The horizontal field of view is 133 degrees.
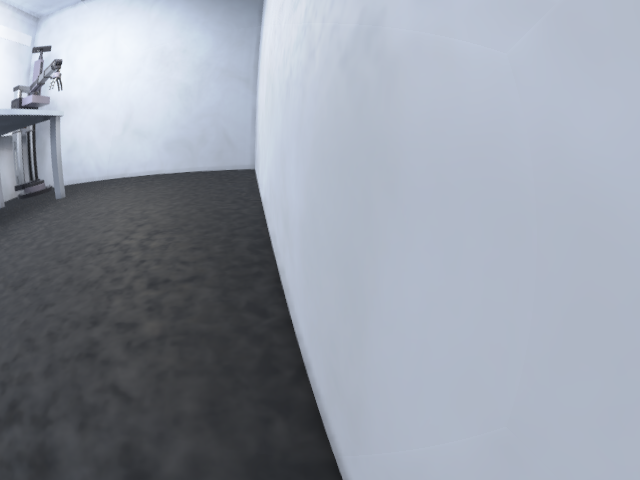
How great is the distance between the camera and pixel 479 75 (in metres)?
0.066

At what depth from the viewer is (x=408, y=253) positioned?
11.8 centimetres

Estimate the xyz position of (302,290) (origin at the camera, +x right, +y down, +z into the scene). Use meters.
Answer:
(-0.024, 0.070, 0.378)

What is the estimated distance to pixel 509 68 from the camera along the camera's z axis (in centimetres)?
5.4

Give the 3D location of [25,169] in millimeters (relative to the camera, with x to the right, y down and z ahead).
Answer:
(-3733, -894, 1967)

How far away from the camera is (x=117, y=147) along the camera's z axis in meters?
2.406

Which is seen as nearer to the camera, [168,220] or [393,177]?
[393,177]

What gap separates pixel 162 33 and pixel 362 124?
134.39 inches

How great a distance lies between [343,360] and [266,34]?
5.330 ft

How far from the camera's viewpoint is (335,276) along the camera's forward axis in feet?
0.741

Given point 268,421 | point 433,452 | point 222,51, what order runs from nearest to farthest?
point 433,452, point 268,421, point 222,51

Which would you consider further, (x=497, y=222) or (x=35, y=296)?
(x=35, y=296)

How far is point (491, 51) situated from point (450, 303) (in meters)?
0.086

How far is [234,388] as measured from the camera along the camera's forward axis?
0.340 m

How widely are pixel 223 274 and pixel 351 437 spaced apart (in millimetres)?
541

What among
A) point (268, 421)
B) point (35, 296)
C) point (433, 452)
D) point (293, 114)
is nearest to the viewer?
point (433, 452)

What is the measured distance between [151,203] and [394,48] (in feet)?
5.218

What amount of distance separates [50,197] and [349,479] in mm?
2958

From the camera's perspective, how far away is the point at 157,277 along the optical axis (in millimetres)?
613

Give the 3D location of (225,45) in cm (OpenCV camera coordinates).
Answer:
(-102.1, -210.1, 234.4)

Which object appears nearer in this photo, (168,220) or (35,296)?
(35,296)

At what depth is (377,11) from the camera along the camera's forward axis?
11.7cm

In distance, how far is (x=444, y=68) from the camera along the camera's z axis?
0.264ft
